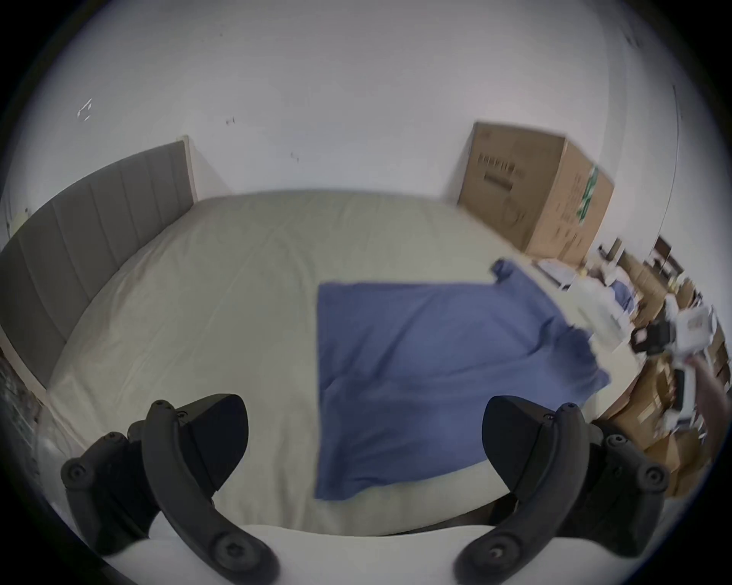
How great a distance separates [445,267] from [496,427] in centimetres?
50.5

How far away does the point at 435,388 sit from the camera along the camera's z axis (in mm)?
284

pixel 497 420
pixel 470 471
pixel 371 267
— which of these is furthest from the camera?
pixel 371 267

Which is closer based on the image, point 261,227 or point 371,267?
point 371,267

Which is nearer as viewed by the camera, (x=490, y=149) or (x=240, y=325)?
(x=240, y=325)

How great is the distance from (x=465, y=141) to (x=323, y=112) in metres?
0.76

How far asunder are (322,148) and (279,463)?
1.15 m

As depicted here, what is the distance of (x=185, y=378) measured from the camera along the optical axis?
9.35 inches

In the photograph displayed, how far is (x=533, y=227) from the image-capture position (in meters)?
0.63

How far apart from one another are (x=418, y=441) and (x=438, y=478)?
0.06 m

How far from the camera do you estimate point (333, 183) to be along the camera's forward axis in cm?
102.1

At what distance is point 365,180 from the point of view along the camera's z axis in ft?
3.38

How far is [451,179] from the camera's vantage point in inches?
42.05

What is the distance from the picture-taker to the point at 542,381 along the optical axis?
0.956ft

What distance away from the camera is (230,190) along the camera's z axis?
932mm

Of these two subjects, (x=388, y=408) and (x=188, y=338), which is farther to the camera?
(x=188, y=338)

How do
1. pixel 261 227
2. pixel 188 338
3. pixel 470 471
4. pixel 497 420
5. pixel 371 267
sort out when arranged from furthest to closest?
pixel 261 227
pixel 371 267
pixel 188 338
pixel 470 471
pixel 497 420

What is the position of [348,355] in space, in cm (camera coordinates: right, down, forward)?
(-2.7, 9.3, 31.4)

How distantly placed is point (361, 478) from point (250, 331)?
0.905 ft

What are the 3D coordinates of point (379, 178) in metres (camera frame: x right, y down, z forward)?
(0.066, -0.605, 1.031)

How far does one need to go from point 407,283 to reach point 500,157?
2.767 ft

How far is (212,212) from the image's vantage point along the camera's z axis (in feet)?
2.41

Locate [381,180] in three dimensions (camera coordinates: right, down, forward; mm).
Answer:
(80, -597, 1041)
